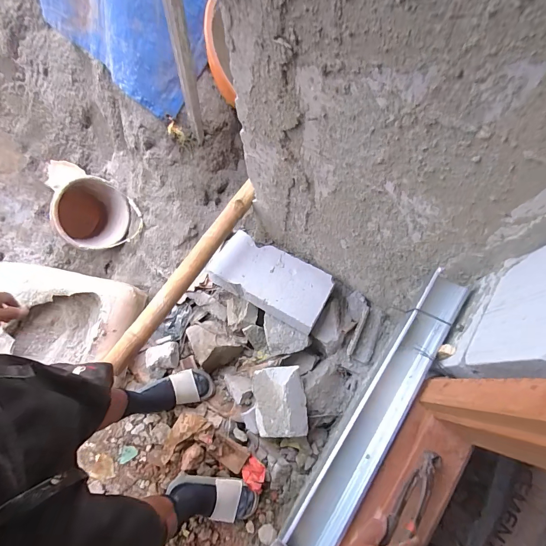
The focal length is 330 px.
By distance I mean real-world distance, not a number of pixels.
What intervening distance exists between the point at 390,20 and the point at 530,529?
1.04m

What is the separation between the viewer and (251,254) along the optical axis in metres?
1.11

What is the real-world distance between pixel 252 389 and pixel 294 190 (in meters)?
0.65

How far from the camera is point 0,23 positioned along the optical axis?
4.573 feet

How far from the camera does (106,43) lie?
105.1 cm

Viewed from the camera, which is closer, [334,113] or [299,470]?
[334,113]

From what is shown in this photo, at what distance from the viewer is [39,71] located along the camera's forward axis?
1.43 m

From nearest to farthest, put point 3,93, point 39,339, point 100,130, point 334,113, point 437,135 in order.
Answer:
point 437,135
point 334,113
point 39,339
point 100,130
point 3,93

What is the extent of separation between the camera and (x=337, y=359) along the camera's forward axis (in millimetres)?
1062

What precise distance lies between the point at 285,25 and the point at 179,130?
742mm

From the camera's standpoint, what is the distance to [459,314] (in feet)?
1.99

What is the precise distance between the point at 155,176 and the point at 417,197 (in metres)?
0.93

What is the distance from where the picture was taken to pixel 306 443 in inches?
39.71

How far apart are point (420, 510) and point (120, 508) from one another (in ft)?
1.66

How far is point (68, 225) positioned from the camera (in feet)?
4.52

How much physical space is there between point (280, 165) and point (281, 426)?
2.276 ft

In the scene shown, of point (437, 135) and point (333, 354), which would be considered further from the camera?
point (333, 354)

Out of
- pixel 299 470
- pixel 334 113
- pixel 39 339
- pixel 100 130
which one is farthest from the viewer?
pixel 100 130

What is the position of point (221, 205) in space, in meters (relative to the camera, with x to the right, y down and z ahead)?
(-0.200, -0.261, 1.252)

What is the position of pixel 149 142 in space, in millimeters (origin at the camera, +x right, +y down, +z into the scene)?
(-431, -453, 1131)

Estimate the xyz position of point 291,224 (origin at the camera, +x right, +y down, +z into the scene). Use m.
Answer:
(0.056, -0.147, 0.982)

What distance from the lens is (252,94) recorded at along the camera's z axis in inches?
24.01

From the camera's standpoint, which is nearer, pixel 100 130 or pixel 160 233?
pixel 160 233
